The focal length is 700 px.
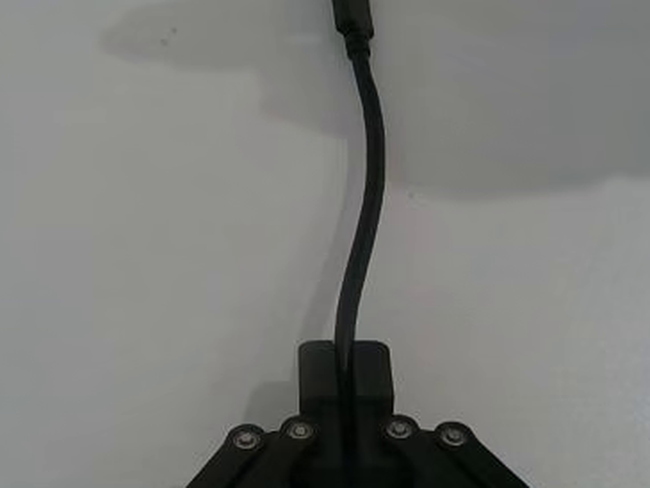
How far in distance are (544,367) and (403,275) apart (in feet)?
0.149

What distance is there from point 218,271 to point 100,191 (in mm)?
48

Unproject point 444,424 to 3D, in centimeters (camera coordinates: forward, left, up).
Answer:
(15.1, -2.6, -4.0)

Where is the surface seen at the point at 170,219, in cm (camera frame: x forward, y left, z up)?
(21.3, 4.7, 0.7)

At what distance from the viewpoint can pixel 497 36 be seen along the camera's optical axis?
23.3cm

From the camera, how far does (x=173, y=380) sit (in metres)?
0.192

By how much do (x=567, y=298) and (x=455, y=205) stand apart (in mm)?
41

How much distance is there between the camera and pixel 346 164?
216 mm

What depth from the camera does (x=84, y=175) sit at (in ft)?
0.728

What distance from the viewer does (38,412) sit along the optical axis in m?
0.192

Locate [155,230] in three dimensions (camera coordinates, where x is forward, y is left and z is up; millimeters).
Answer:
(211, 51, 4)

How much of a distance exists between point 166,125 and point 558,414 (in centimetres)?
14.6

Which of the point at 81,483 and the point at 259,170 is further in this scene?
the point at 259,170

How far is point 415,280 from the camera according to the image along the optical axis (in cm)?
19.7

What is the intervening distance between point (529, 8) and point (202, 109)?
4.40 inches

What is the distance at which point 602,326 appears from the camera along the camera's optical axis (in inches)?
7.37

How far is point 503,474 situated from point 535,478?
37mm

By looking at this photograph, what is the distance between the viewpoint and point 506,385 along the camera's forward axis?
0.182 m

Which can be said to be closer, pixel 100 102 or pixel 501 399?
pixel 501 399

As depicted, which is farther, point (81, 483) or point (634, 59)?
point (634, 59)

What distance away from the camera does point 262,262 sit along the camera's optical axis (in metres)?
0.204
